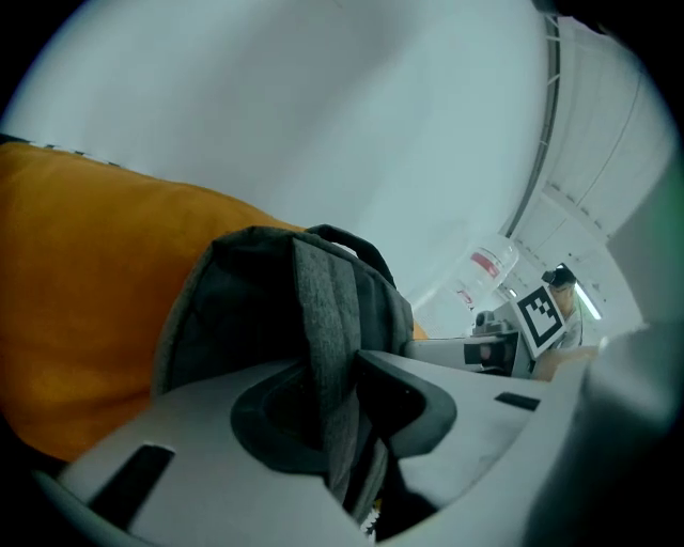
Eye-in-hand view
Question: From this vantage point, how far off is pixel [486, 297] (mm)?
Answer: Roughly 807 mm from the viewpoint.

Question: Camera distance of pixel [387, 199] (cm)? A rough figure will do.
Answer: About 43 cm.

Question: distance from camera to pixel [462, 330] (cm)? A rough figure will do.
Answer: 84 cm from the camera.

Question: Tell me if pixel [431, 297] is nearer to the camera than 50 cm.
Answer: No

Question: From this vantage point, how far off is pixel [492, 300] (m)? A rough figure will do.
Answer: About 0.79 m.

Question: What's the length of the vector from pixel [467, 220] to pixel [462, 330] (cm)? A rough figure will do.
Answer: Just about 66 cm.

